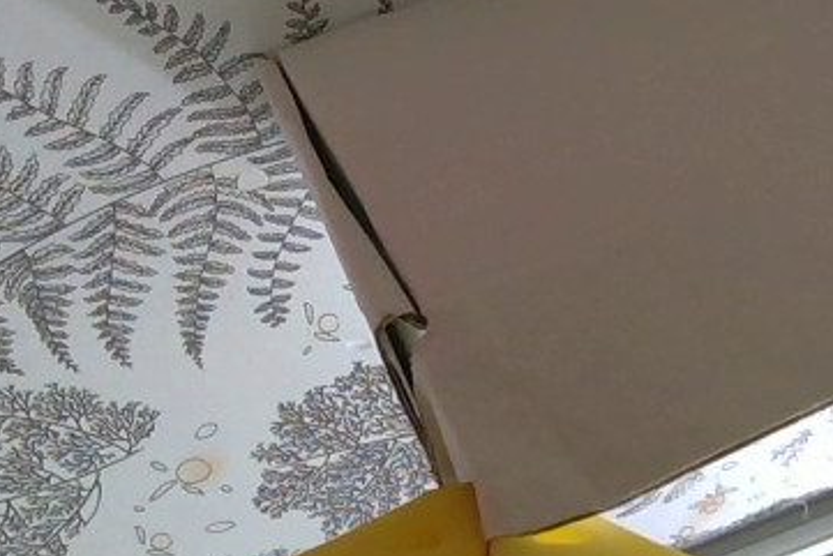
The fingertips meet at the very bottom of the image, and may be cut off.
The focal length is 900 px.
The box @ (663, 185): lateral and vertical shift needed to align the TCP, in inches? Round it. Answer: 1 inch right; 1 inch up
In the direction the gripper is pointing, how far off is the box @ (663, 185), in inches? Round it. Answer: about 2 inches
